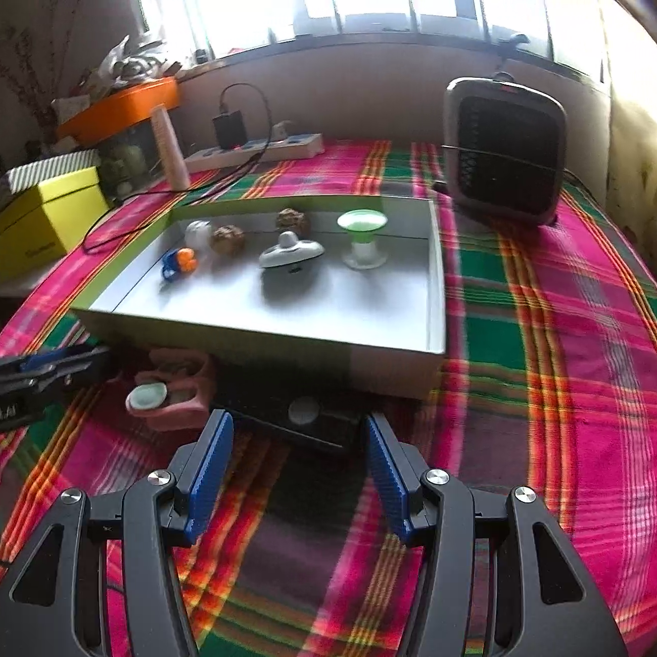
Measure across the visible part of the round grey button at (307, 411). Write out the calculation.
Real span ≈ 1.3 cm
Opposite edges: (288, 411), (319, 411)
Span in the image = 319 − 288 = 31 px
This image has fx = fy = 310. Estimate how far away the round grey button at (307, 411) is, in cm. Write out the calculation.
Distance = focal length × real span / span in the image = 310 × 1.3 / 31 = 13.0 cm
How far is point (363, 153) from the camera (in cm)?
39.9
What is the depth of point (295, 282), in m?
0.209
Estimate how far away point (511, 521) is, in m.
0.054
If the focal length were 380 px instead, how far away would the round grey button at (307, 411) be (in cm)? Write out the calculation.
Distance = focal length × real span / span in the image = 380 × 1.3 / 31 = 15.9 cm
